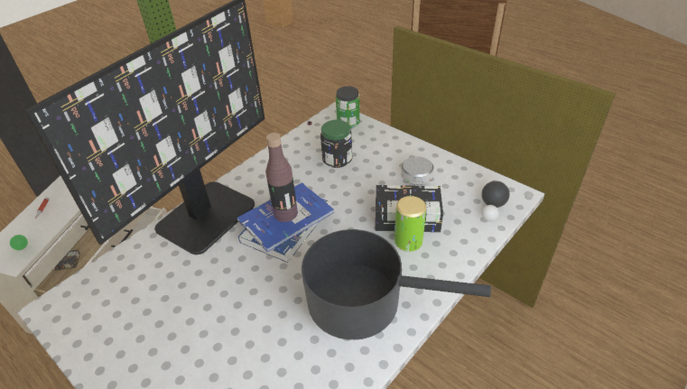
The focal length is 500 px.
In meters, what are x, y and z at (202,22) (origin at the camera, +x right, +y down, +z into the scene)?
(-0.293, -0.359, 1.039)

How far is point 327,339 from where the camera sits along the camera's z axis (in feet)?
3.301

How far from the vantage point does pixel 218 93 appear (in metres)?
1.150

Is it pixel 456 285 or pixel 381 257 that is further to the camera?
pixel 381 257

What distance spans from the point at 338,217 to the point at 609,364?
1297 mm

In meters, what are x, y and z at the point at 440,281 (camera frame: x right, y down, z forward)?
(0.181, 0.163, 0.946)

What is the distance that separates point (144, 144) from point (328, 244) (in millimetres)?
434

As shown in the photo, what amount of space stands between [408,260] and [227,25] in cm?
66.3

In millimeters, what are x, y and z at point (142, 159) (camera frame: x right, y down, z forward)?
(-418, -73, 1030)

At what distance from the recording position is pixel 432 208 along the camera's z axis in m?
1.177

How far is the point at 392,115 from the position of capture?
6.536ft

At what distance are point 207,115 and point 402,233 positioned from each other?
520mm

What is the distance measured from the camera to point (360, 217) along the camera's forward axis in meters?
1.258

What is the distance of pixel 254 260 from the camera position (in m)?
1.166

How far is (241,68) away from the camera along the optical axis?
118.6 centimetres

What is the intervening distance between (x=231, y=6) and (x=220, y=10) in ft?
0.109

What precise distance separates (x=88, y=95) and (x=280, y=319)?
0.568 m

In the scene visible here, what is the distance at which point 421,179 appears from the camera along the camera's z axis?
1.320 m

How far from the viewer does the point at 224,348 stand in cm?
99.8
